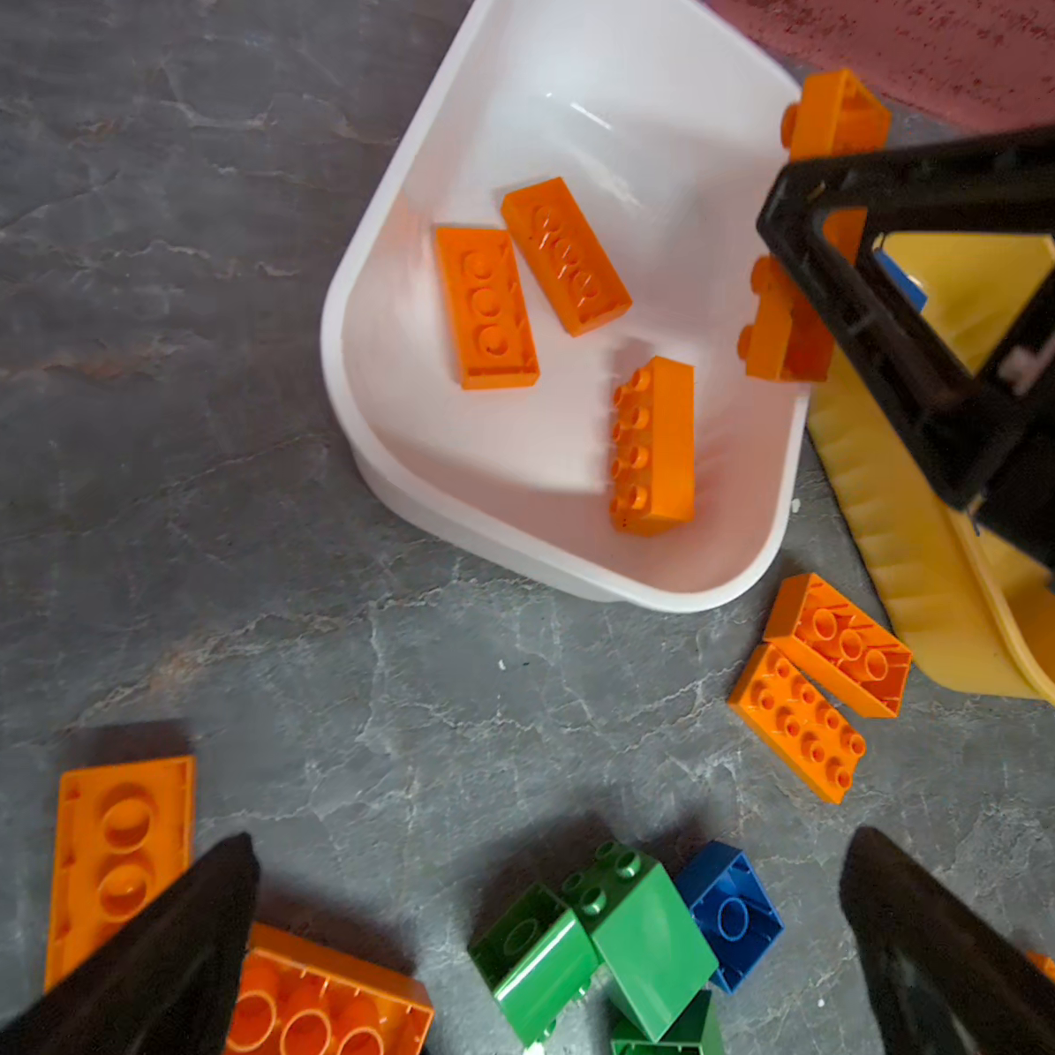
**Question:** Counting the blue brick near (718, 885) and the orange brick near (559, 244), how many lie further left in the image than the orange brick near (559, 244): none or one?
**Answer:** none

**Question:** Poking the orange brick near (559, 244) so it drifts toward the blue brick near (718, 885): right or left side, as the camera sees it?
**Answer:** left

